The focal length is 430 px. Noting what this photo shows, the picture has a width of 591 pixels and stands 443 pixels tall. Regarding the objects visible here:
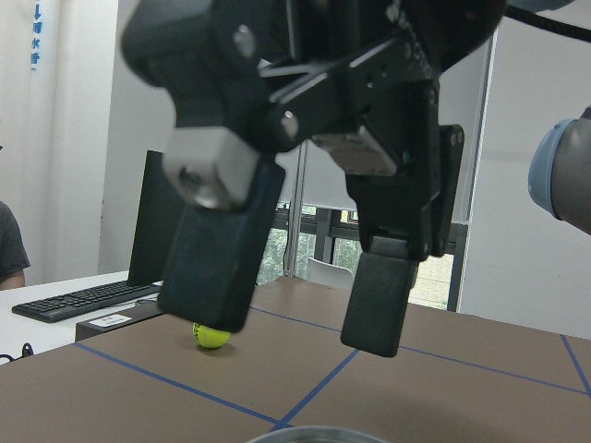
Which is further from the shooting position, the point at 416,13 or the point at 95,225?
the point at 95,225

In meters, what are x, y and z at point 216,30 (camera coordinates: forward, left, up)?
(0.076, 0.014, 0.034)

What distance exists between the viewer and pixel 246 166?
0.09m

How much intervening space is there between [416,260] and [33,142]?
2615 millimetres

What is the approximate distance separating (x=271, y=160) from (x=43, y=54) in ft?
8.72

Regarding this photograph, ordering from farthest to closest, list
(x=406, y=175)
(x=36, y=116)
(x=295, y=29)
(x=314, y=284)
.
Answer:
1. (x=36, y=116)
2. (x=314, y=284)
3. (x=406, y=175)
4. (x=295, y=29)

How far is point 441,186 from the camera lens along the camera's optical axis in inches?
7.01

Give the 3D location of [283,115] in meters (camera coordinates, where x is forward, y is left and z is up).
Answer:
(0.094, 0.003, 0.024)

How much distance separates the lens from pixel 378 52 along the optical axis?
11.9cm

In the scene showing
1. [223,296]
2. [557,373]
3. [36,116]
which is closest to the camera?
[223,296]

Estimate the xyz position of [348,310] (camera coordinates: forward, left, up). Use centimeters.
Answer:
(17.2, -2.1, -3.5)

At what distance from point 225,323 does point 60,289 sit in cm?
148.1

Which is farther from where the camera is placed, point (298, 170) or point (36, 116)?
point (36, 116)

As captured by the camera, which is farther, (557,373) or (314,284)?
(314,284)

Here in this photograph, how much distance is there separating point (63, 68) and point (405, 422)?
2.53 meters

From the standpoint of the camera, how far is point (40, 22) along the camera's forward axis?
2.20 metres

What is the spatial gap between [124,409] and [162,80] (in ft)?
1.81

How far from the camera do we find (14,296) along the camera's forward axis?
1.24 metres

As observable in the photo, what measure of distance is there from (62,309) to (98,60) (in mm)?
1620

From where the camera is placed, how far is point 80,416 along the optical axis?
1.678ft

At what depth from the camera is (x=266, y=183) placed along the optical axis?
0.09 meters

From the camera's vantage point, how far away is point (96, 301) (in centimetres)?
123.0

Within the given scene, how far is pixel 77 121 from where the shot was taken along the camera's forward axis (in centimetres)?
232.0
